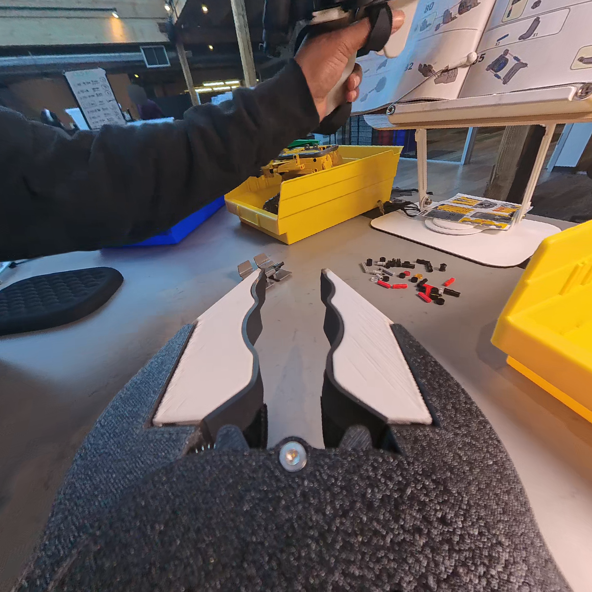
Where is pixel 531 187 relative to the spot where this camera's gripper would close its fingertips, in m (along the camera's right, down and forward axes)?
(0.295, -0.122, 0.159)

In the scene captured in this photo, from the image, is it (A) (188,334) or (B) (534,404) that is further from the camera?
(B) (534,404)

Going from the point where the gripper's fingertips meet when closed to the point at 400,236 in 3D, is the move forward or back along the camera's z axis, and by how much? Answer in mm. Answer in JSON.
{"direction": "forward", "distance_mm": 238}

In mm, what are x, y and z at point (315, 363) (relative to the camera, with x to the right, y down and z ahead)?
(17, 60, 220)

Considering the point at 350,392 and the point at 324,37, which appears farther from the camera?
the point at 324,37

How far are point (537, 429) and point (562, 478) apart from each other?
2.7 cm

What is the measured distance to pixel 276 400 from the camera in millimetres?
197

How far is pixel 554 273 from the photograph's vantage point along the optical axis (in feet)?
0.524

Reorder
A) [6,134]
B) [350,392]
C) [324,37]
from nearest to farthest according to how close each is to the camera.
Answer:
[350,392] < [6,134] < [324,37]

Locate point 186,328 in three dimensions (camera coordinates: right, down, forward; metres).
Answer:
(-0.040, 0.012, 0.091)

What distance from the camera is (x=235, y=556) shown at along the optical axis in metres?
0.039

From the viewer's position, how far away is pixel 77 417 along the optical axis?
0.204 metres

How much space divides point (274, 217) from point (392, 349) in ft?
1.113

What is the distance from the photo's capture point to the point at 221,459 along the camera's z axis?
0.051 metres

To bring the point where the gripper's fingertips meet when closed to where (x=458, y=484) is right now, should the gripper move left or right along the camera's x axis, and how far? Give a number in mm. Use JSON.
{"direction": "right", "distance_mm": 33}

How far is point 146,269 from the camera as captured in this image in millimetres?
410

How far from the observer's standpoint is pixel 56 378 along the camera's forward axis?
0.792 ft

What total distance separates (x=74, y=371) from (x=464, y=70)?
0.530m

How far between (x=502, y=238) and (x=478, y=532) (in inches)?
16.42

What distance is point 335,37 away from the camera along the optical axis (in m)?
0.254

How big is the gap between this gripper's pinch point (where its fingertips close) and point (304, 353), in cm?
10.4

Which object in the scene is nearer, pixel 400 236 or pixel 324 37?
pixel 324 37

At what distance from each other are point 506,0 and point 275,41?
0.237 metres

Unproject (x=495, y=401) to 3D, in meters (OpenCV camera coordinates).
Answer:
(0.141, 0.075, 0.176)

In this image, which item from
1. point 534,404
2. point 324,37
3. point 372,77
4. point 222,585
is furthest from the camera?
point 372,77

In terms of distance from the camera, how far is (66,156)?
238mm

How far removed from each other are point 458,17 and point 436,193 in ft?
8.927
